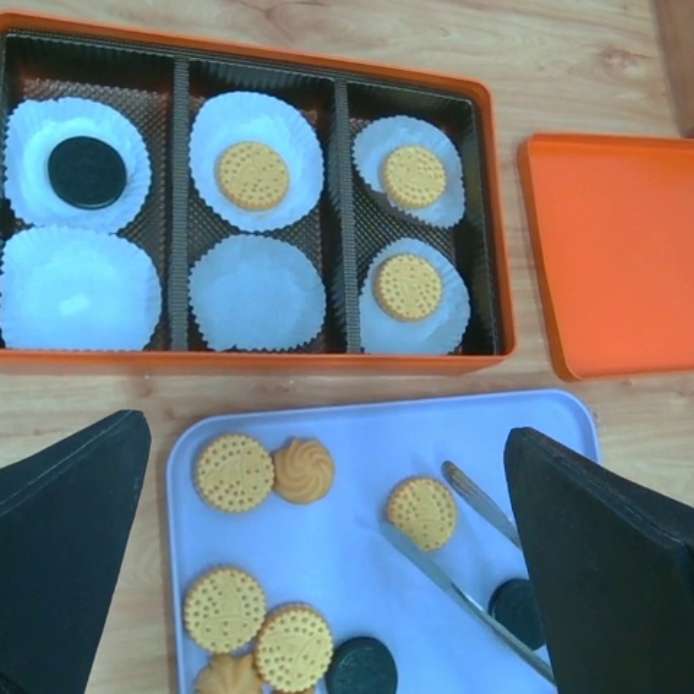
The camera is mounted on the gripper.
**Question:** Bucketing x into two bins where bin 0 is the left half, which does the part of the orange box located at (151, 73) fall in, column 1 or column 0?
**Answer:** Column 0.

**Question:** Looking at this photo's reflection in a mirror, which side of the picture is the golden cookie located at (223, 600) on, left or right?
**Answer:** Right.

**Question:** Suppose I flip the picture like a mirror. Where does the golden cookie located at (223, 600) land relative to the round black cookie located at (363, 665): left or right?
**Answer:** Right.

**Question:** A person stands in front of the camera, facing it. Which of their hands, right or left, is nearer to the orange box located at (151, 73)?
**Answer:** Right.

